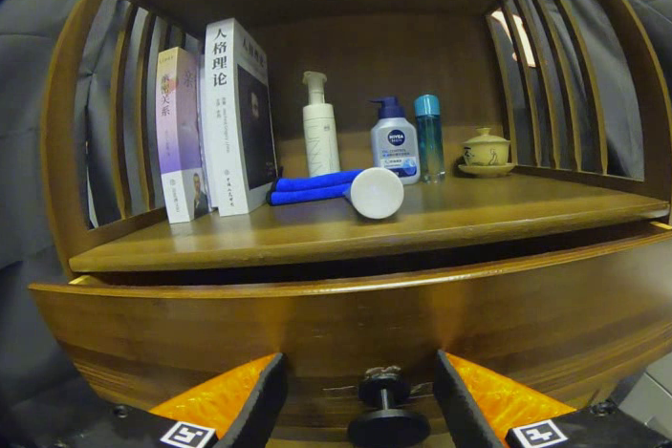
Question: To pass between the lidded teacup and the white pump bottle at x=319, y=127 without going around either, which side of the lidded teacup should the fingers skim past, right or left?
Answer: Left.

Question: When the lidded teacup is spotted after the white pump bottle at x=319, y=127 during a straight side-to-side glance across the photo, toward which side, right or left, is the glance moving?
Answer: Right.

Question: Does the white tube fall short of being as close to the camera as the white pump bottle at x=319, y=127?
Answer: No.

